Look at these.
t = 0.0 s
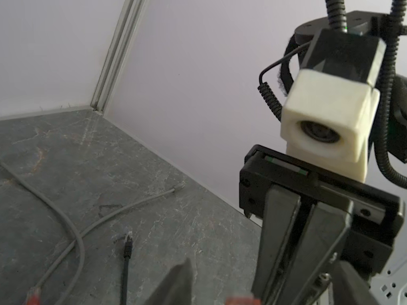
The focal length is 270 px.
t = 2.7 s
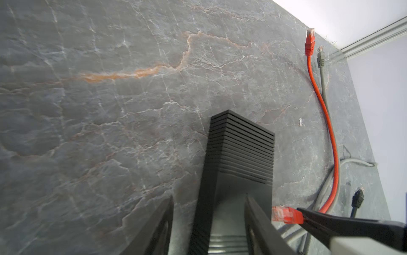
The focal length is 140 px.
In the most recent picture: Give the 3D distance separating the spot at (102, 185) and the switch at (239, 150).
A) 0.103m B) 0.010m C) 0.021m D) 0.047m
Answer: A
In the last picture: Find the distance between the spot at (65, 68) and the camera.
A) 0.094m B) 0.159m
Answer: A
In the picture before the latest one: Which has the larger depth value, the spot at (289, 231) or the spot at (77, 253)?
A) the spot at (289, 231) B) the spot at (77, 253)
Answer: B
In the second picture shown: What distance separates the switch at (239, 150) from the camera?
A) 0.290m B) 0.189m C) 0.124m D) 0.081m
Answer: C
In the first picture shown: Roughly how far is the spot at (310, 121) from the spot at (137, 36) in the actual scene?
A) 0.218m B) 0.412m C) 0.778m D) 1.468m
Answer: C
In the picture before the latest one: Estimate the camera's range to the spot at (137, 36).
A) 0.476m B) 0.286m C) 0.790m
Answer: C
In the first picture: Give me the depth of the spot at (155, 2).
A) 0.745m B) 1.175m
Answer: A
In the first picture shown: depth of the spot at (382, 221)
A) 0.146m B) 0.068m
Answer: A
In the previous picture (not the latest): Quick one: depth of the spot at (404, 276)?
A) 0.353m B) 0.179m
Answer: A
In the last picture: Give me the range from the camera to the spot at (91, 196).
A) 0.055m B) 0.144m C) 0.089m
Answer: C
